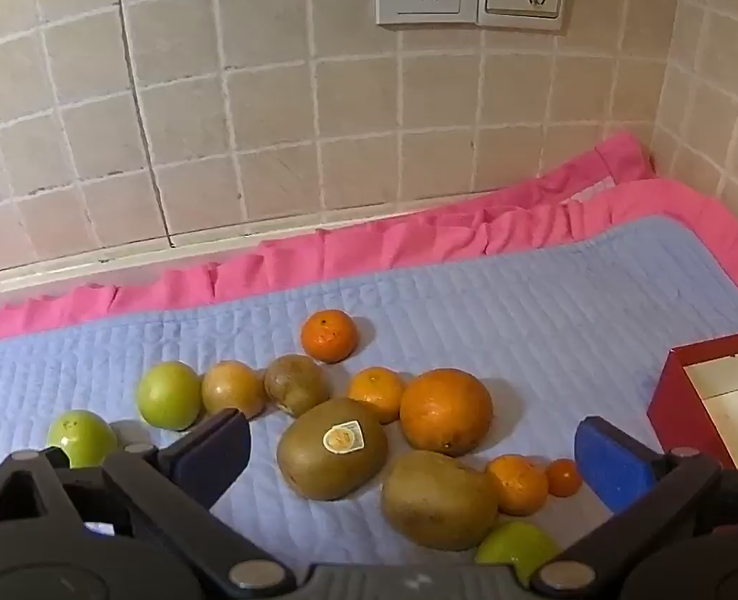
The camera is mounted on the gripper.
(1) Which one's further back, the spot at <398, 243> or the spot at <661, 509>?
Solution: The spot at <398, 243>
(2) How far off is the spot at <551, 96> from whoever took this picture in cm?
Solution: Roughly 46.2 centimeters
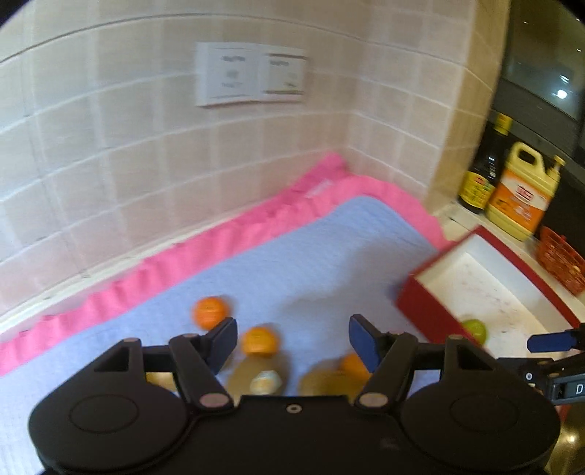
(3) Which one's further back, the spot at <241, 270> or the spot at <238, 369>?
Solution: The spot at <241, 270>
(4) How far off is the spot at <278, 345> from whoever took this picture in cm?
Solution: Roughly 29.7 centimeters
